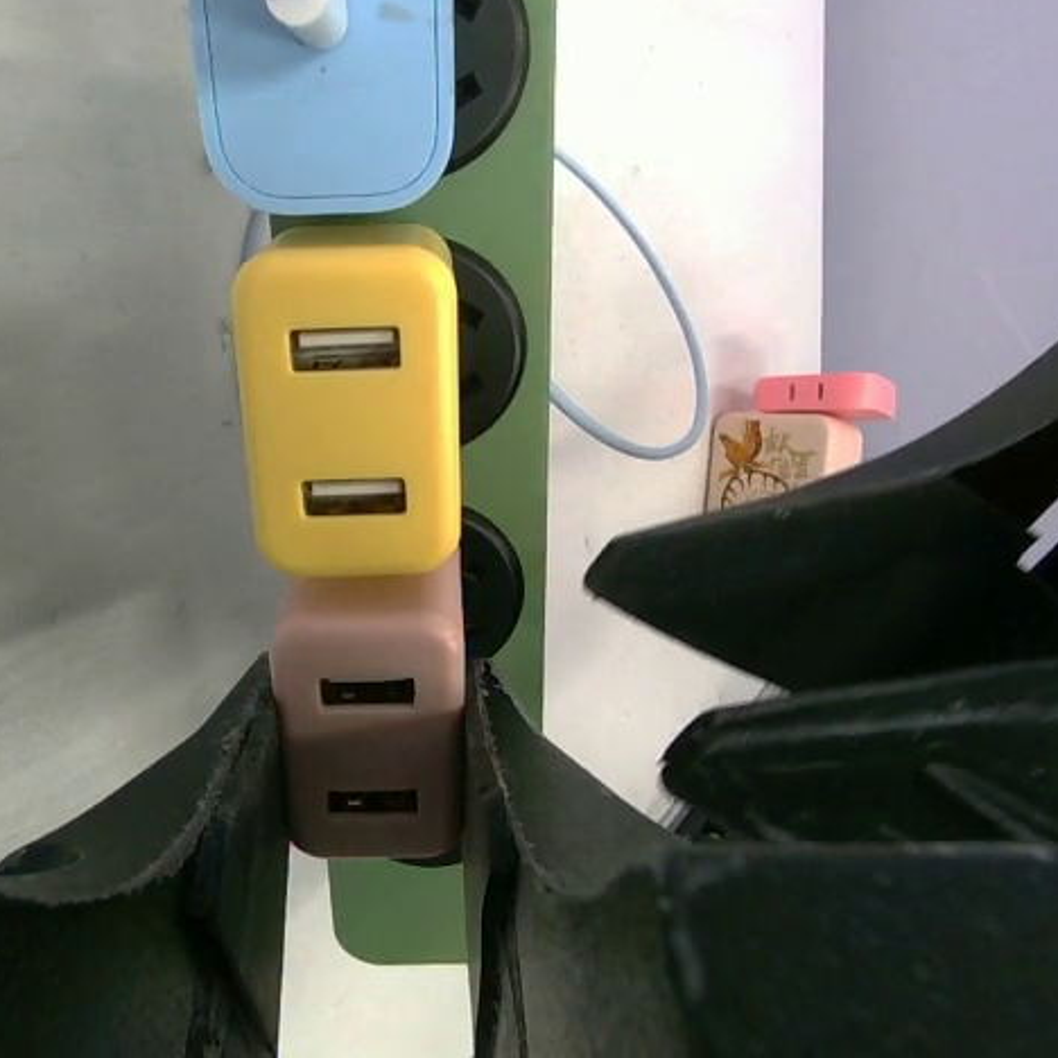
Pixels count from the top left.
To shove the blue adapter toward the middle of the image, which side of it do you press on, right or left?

left

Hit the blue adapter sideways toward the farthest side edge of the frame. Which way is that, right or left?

right

